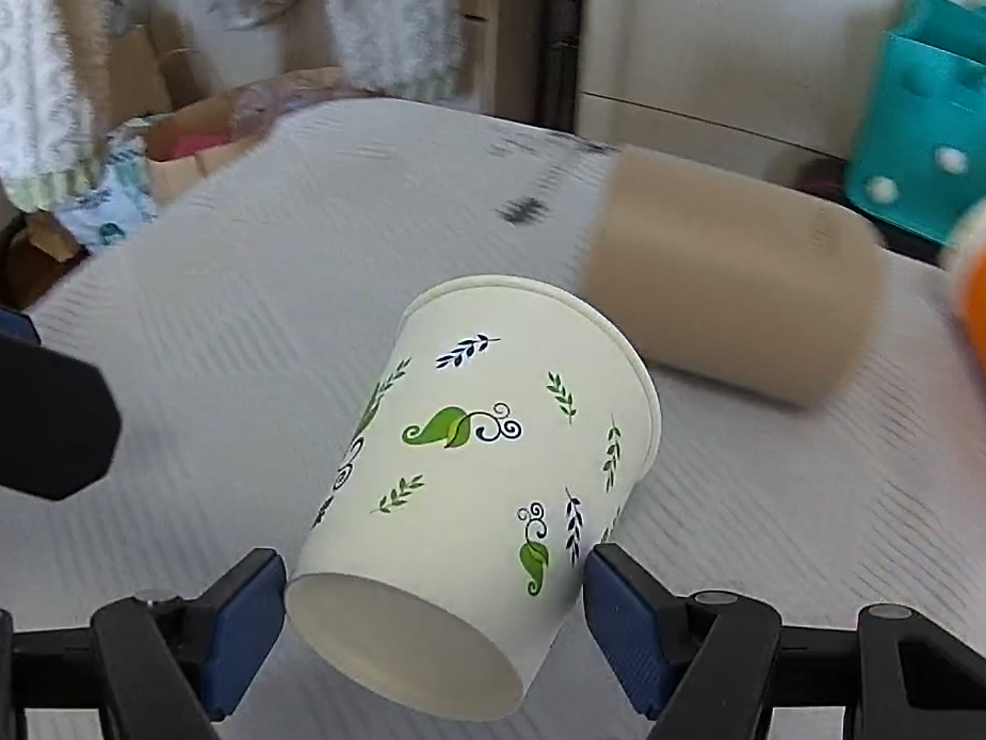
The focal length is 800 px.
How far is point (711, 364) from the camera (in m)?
0.271
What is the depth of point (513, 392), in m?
0.147
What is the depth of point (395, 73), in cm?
98.6
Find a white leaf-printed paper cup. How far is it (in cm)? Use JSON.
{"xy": [506, 433], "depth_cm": 14.2}
